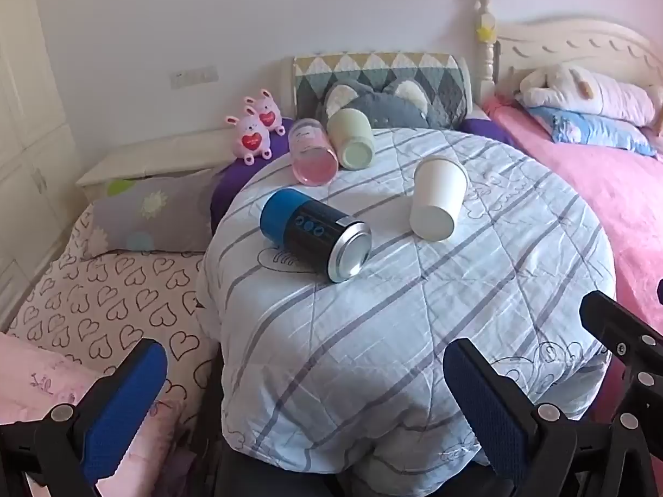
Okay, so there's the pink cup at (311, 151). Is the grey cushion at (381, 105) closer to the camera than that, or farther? farther
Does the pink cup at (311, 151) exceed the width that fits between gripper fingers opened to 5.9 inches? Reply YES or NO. NO.
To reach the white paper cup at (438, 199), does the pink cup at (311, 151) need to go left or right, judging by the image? right
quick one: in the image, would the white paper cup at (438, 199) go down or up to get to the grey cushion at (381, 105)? up
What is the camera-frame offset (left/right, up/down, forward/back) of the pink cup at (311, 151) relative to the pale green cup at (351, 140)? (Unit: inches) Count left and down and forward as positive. [+2.4, +1.0, -0.8]
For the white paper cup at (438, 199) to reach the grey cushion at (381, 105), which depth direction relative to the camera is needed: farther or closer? farther
